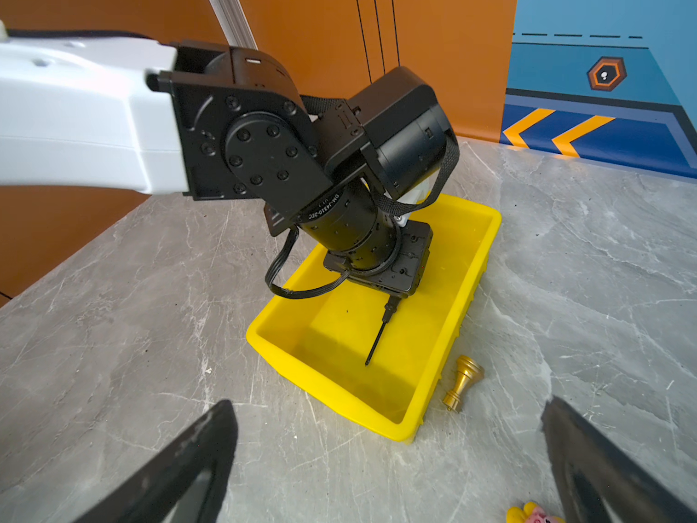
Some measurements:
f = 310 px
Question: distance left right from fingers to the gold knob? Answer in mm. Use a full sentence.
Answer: The left/right displacement of the gold knob relative to the tool tip is 80 mm to the right.

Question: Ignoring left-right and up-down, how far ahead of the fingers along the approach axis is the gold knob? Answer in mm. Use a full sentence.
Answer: Along where the gripper points, the separation between its tips and the gold knob is 145 mm.

